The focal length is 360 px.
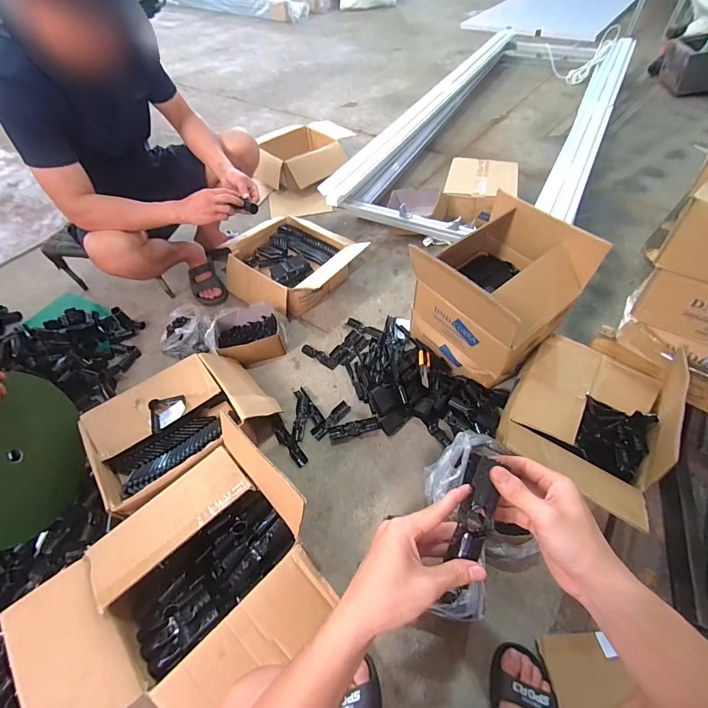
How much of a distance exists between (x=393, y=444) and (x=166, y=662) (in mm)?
604

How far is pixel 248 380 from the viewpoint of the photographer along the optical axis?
3.313 feet

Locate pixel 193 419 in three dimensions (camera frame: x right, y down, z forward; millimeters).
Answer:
(-413, 169, 921)

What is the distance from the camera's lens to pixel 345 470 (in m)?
0.900

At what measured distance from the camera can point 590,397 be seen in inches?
32.92

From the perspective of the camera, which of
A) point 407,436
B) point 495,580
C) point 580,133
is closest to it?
point 495,580

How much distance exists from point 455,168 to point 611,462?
1231 mm

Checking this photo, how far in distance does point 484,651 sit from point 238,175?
4.279 feet

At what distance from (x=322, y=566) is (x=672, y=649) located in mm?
638

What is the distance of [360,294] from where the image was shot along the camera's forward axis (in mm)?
1283

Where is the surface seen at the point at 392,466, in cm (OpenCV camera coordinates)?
(9.8, 28.5, 89.6)

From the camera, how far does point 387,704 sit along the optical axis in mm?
631

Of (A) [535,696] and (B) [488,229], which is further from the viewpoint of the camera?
(B) [488,229]

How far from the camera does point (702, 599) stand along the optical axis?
2.211 feet

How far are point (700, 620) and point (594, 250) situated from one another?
0.747 meters

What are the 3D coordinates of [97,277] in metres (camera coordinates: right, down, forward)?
(-1.015, -0.302, 1.423)

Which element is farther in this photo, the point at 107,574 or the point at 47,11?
the point at 47,11

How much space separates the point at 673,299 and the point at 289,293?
0.971 metres

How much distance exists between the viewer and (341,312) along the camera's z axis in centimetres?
123.4

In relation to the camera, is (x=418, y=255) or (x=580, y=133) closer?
(x=418, y=255)

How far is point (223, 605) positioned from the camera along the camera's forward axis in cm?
66.8

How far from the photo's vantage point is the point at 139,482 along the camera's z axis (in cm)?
84.1

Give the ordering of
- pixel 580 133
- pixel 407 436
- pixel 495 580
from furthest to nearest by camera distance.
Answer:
pixel 580 133 → pixel 407 436 → pixel 495 580
